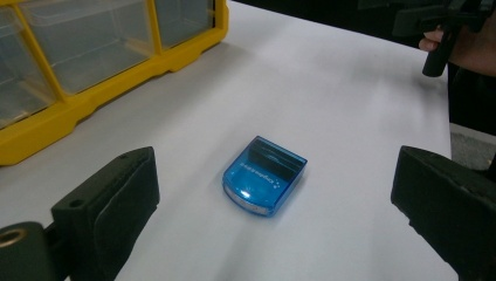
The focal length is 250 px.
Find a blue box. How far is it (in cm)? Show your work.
Pixel: (264, 176)
Opposite edges: (236, 158), (289, 193)
Span in pixels = sqrt((289 - 236)^2 + (193 - 158)^2) = 64 px
Real span ≈ 5.0 cm
Distance from the camera = focal length * real span / span in pixels = 250 * 5.0 / 64 = 19.5 cm
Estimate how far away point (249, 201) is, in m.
0.186
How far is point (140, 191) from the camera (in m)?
0.079
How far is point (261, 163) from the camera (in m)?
0.208
